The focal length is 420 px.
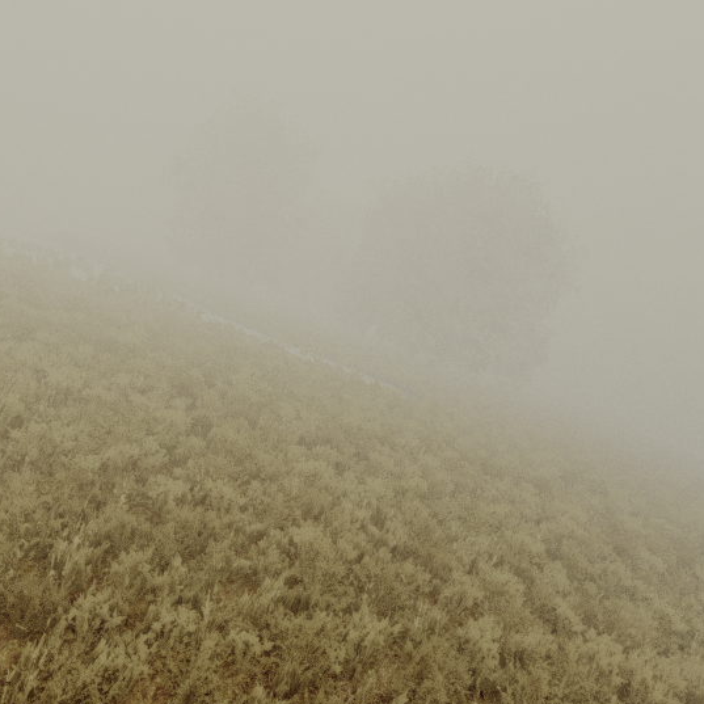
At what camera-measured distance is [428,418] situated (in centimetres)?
1475

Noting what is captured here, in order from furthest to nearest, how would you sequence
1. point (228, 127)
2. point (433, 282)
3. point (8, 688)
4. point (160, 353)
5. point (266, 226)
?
1. point (266, 226)
2. point (228, 127)
3. point (433, 282)
4. point (160, 353)
5. point (8, 688)

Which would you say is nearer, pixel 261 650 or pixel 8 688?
pixel 8 688

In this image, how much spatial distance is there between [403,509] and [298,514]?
1819mm

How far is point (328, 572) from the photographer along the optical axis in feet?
15.7

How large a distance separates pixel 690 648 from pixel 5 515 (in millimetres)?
9427

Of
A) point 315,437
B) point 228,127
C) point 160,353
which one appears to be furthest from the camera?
point 228,127

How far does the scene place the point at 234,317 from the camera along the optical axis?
26.9 metres

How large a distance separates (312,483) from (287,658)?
12.9ft

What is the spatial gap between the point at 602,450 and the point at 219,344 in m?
20.6

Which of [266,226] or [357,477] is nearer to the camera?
[357,477]

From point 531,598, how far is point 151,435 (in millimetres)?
6328

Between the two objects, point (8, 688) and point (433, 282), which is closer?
point (8, 688)

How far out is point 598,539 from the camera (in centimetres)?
922

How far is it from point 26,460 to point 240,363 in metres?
7.76

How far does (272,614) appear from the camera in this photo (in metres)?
4.21

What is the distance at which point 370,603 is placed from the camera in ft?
16.6

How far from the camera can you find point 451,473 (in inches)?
402

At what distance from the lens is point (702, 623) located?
256 inches
